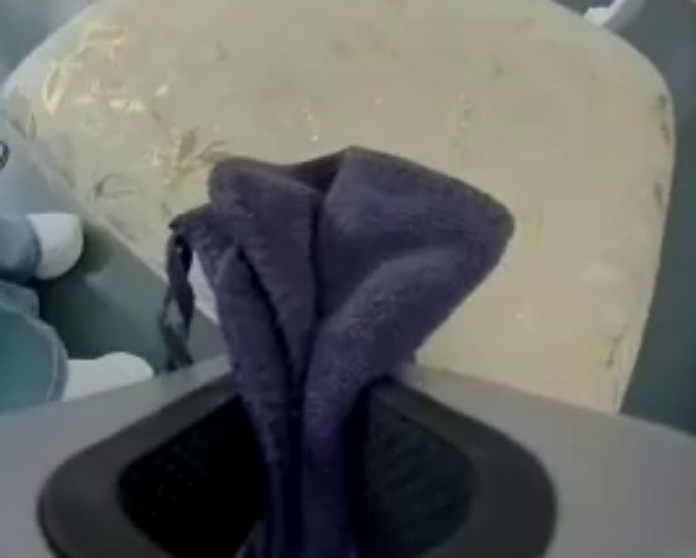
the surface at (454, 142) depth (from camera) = 0.153 m
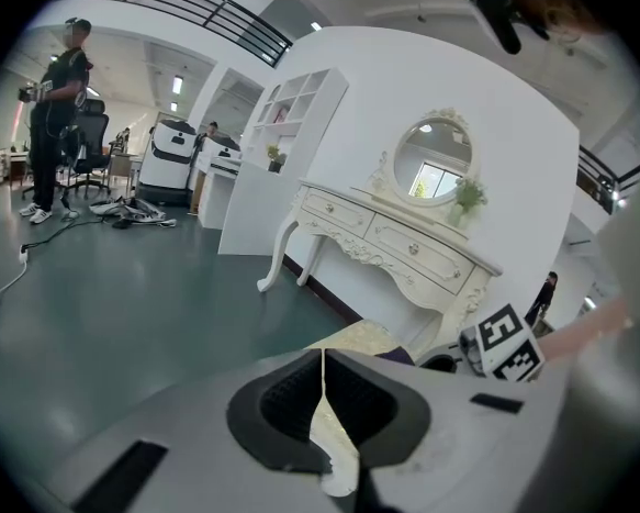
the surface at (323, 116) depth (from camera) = 1.238 m
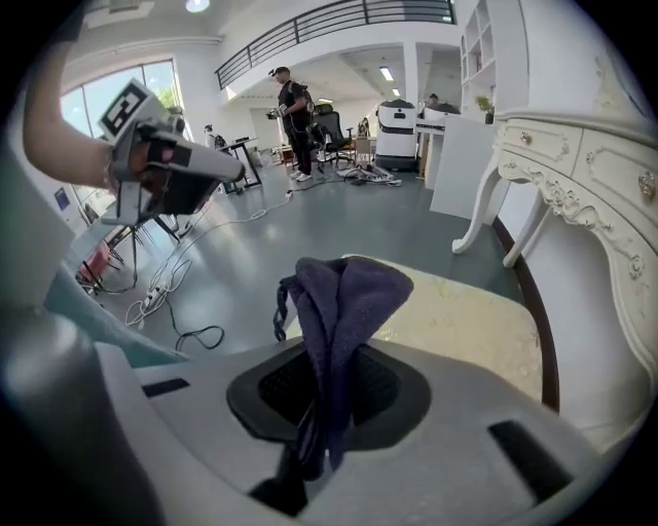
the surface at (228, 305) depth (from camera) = 0.689 m
